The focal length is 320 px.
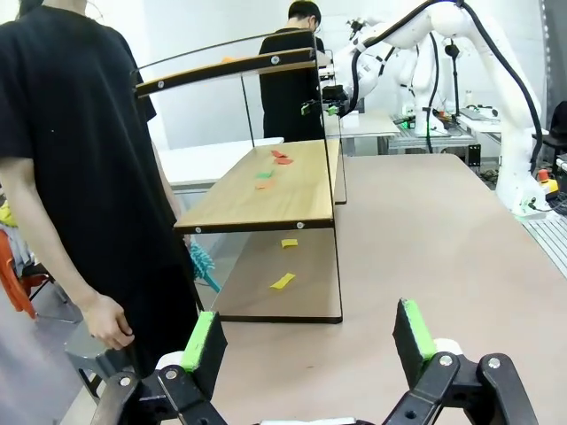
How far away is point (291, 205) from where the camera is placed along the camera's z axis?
39.1 cm

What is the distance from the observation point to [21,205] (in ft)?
1.279

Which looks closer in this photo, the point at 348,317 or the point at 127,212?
the point at 348,317

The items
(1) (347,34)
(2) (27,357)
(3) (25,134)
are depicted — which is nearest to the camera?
(3) (25,134)

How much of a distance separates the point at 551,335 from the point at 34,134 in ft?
2.744

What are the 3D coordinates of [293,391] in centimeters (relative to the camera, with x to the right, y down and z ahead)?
(0.4, 18.6, 32.9)

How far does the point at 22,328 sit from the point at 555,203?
10.259 feet

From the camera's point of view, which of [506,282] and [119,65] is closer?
[506,282]

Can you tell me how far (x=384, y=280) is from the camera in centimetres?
48.5

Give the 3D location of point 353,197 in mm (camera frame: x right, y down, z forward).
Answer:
(157, -74, 783)

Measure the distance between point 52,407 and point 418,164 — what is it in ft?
6.520

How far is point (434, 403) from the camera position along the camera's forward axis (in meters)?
0.074

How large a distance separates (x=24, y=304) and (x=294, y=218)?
2435 millimetres

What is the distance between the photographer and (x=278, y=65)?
0.274 metres

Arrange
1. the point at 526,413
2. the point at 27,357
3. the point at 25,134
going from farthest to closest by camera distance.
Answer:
the point at 27,357 > the point at 25,134 > the point at 526,413

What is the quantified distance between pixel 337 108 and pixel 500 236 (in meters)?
0.652

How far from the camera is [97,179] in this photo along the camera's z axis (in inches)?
19.70

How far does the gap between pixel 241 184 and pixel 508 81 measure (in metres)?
0.806

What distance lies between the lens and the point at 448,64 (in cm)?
235.0

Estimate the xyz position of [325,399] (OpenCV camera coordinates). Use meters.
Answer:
(0.039, 0.188, 0.313)

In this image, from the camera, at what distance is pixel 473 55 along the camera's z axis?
2.772 metres

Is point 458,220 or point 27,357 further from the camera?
point 27,357

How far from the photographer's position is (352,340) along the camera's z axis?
38.8cm
